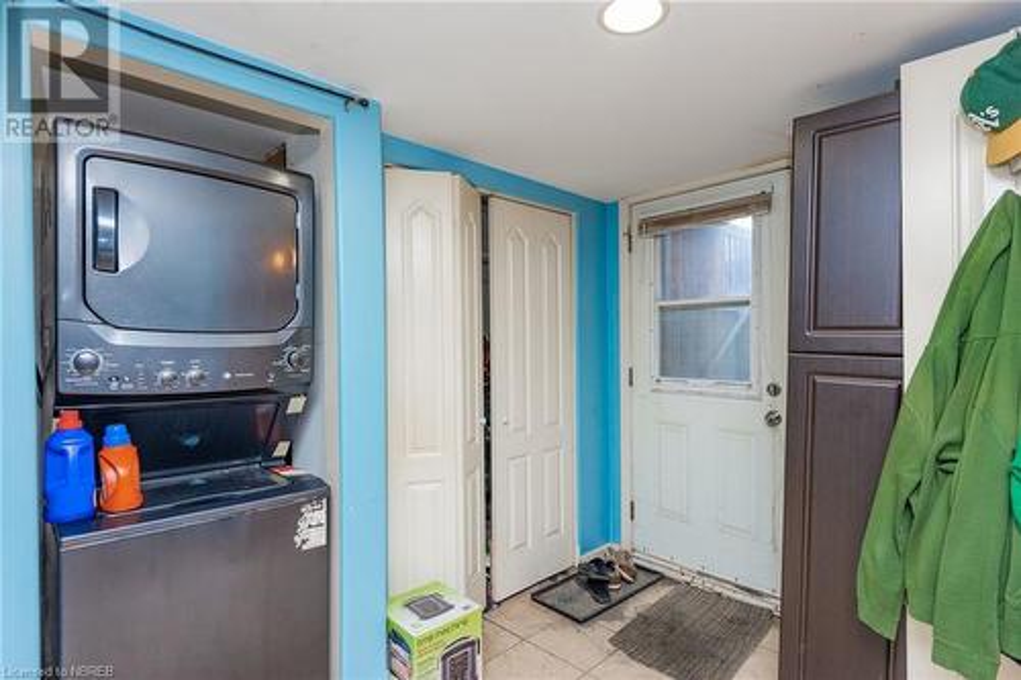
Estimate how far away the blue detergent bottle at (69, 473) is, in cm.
128.7
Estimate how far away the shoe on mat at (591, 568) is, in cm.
285.9
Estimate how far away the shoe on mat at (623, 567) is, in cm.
296.7
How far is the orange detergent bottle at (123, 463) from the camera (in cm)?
135.0
